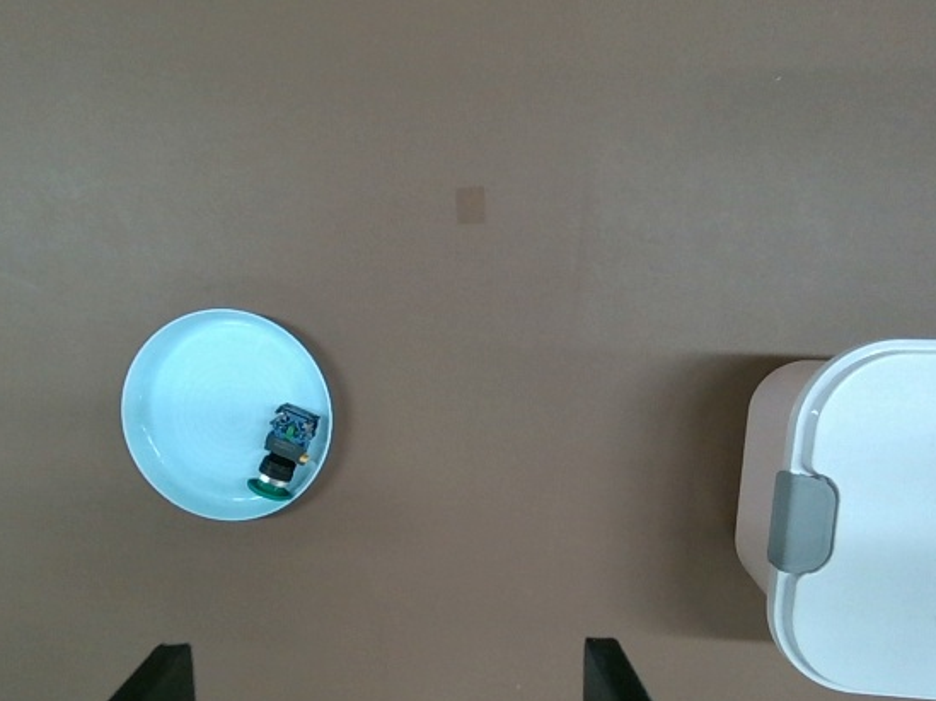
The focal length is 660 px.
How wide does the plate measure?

Approx. 186 mm

